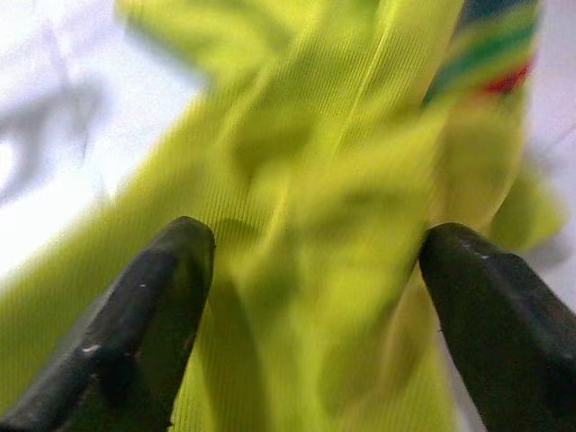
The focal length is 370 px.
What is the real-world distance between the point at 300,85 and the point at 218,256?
66mm

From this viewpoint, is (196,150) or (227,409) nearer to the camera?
(227,409)

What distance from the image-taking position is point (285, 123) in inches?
4.97

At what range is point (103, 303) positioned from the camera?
0.063 m

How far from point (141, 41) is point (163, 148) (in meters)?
0.083

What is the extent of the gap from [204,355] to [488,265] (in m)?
0.073

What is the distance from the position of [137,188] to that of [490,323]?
0.109 metres

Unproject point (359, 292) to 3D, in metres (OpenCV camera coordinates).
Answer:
(0.017, 0.019, 0.089)

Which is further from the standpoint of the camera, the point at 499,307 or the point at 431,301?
the point at 431,301

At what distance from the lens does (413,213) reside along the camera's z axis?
0.087 metres

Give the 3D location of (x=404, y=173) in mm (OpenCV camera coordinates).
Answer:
(27, -10, 88)

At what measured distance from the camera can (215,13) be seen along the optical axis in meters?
0.162

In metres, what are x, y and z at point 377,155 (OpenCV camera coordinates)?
(0.022, -0.015, 0.092)

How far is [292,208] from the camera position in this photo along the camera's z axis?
0.104 meters

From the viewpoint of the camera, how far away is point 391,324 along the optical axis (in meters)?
0.090

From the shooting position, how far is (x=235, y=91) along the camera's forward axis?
5.46 inches

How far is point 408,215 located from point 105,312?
0.221ft

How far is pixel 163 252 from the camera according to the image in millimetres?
75

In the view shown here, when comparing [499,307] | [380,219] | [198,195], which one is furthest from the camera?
[198,195]

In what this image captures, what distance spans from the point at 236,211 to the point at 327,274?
38mm

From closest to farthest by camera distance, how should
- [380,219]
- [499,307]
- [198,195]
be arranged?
[499,307], [380,219], [198,195]

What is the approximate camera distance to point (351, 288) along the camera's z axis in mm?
91

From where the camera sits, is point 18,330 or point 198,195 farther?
point 198,195
